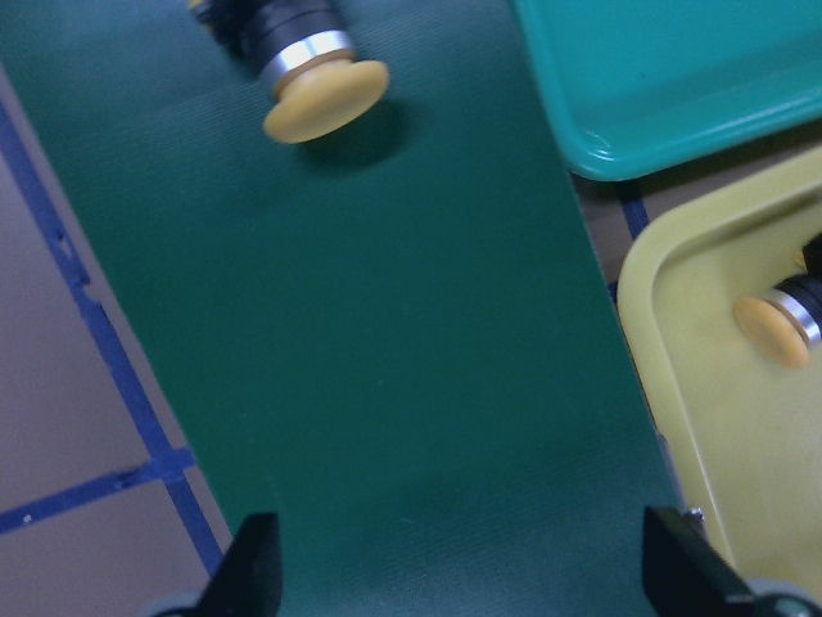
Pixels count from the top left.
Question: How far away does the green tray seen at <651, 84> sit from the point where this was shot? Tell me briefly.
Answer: Maybe 10 in.

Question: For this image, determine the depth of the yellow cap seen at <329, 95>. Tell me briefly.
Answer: I'd say 7 in.

